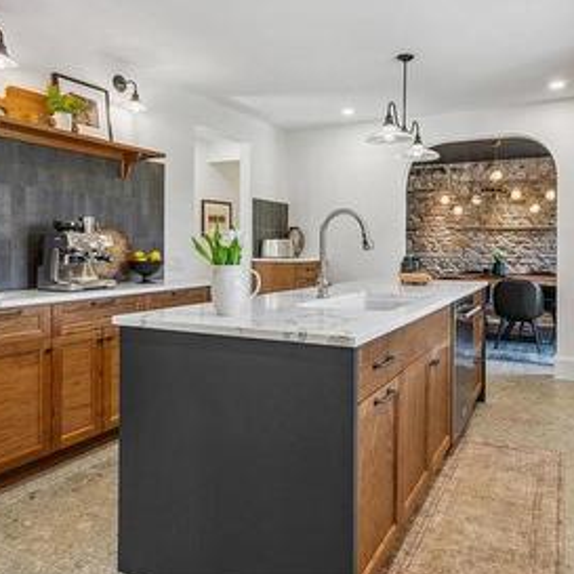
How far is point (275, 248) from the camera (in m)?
5.730
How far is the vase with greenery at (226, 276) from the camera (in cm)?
177.2
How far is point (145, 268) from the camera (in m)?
3.689
